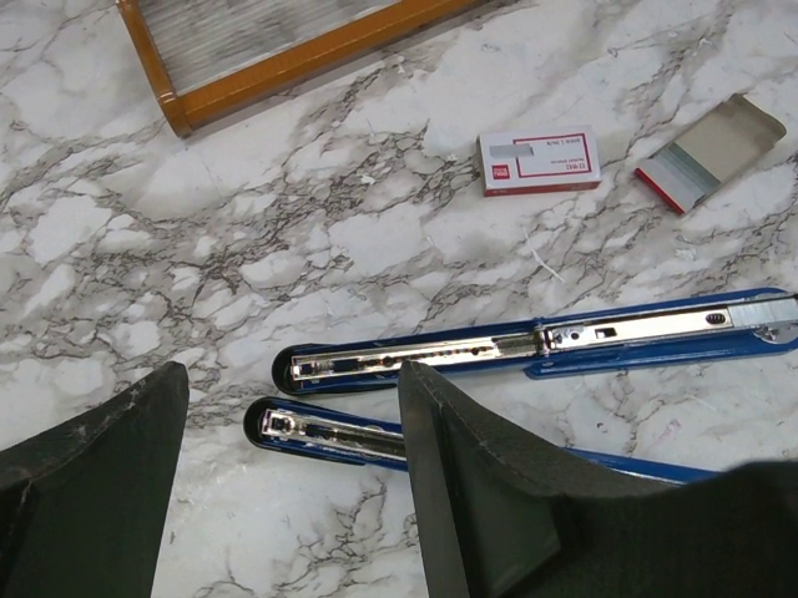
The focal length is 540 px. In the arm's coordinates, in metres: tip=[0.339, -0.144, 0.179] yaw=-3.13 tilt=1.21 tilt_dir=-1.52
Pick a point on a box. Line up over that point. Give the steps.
Box: pixel (539, 161)
Where the gripper would land: (332, 428)
Gap right in the picture ≈ 0.126 m
Gap up in the picture ≈ 0.158 m
Picture right, in the arm's axes = (cos(yaw), sin(yaw)) = (cos(-3.13), sin(-3.13)) = (-1.000, -0.012)
Picture up, in the arm's axes = (-sin(yaw), cos(yaw)) = (0.012, -1.000)
Move = gap right × picture right + gap up × picture up = 0.126 × (-1.000, -0.012) + 0.158 × (0.012, -1.000) = (-0.124, -0.160) m
Target = tip + move = (0.339, -0.144) + (-0.124, -0.160) = (0.215, -0.304) m
Length of the move = √((-0.124)² + (-0.160)²) = 0.202 m
Lined up to begin with (within 0.02 m)? 0.202 ≥ 0.02, so no
